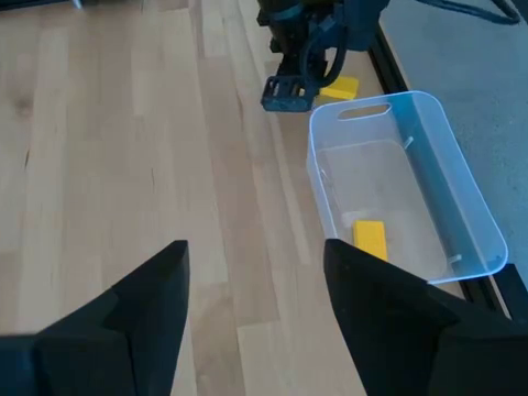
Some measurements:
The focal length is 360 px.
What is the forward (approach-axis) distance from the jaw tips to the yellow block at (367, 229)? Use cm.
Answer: 25.5
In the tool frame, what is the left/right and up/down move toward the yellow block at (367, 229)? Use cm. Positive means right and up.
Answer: 14.2, -11.2
